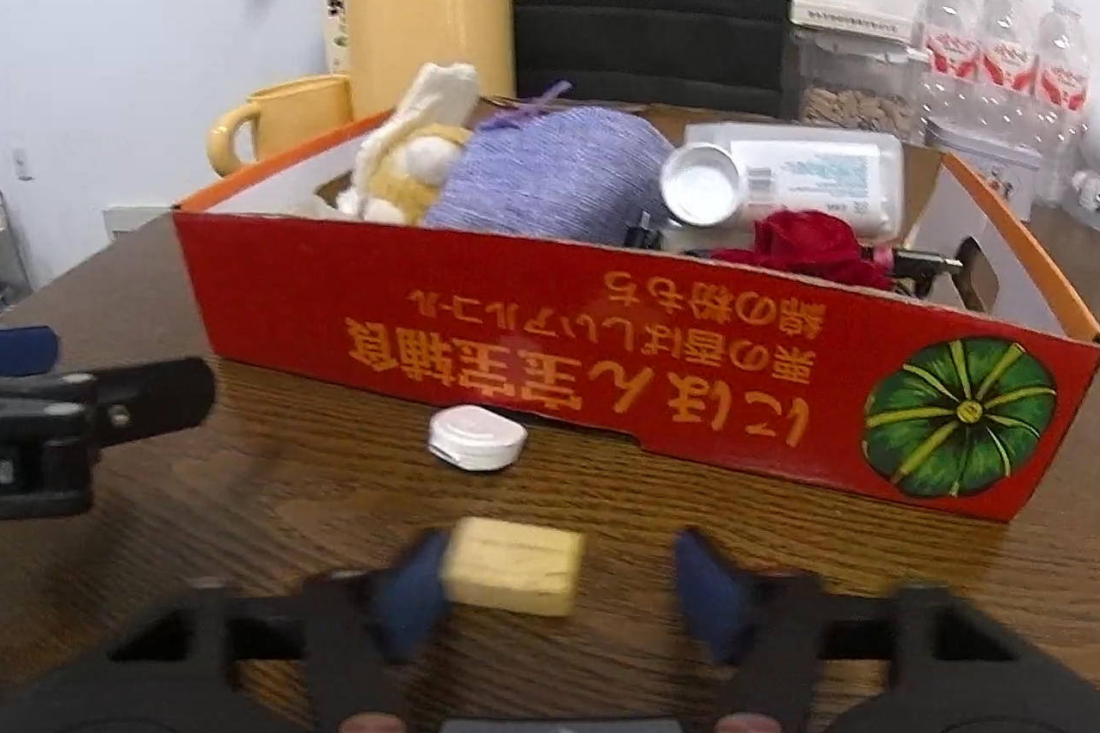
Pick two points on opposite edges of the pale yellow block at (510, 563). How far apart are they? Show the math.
Actual size ≈ 2.1 cm
Edges: (504, 609), (516, 523)
Apparent size = sqrt((516 - 504)^2 + (609 - 523)^2) = 87 px
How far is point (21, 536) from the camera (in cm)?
16.5
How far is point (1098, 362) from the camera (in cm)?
13.1
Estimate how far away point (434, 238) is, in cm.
17.8
